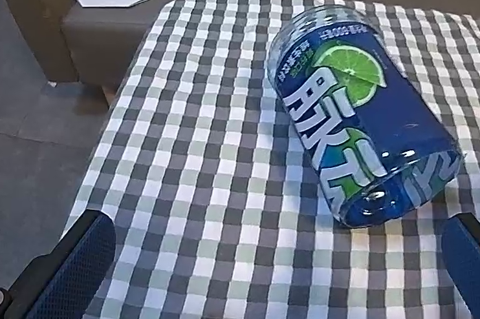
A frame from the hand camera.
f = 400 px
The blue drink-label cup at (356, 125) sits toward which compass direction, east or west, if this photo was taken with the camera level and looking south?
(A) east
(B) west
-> (B)
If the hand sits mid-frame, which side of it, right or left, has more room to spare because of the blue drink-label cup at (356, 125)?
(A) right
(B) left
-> (B)
